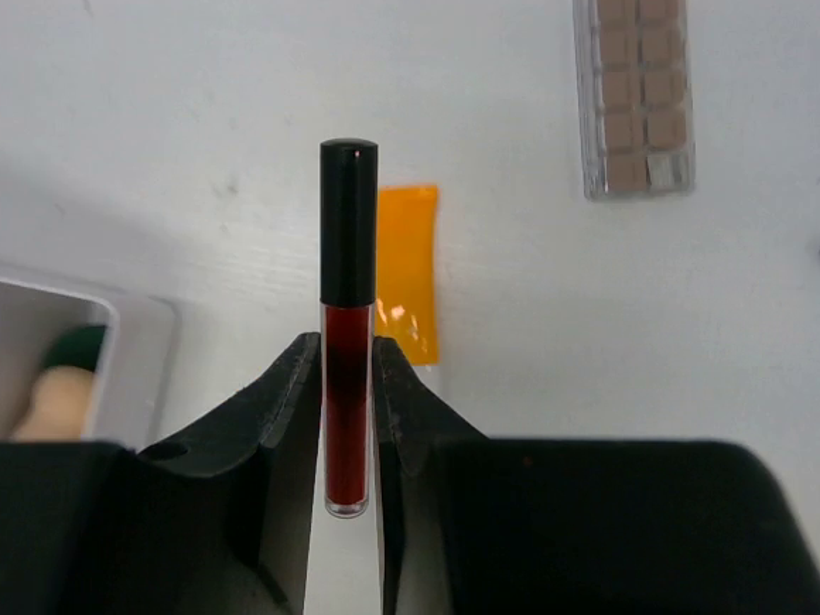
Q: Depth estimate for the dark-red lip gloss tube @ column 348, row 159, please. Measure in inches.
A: 4.5 inches
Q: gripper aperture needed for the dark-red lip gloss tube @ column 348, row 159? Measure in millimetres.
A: 11 millimetres
